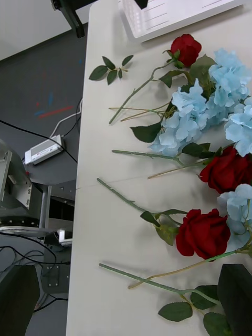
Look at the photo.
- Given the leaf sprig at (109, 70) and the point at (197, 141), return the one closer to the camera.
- The point at (197, 141) is in front.
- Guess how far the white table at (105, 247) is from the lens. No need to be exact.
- Close to 44 cm.
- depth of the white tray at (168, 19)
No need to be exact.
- It's roughly 67 cm from the lens.
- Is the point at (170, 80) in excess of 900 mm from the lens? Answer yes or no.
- no
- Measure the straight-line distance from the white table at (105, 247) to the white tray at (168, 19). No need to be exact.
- It's about 72 cm.
